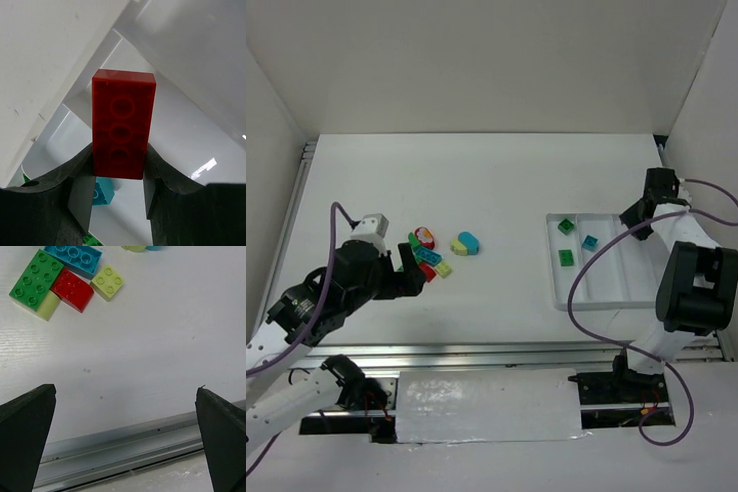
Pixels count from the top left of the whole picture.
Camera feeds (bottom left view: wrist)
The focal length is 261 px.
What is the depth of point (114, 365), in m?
0.349
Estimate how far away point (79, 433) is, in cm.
33.5
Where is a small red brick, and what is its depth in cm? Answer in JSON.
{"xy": [71, 289], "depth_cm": 31.1}
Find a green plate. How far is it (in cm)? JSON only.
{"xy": [35, 278], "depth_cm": 28.8}
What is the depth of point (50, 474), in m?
0.331
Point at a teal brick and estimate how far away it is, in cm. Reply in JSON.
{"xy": [73, 253], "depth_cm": 31.8}
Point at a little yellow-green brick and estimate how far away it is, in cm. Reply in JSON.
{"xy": [107, 279], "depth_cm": 32.5}
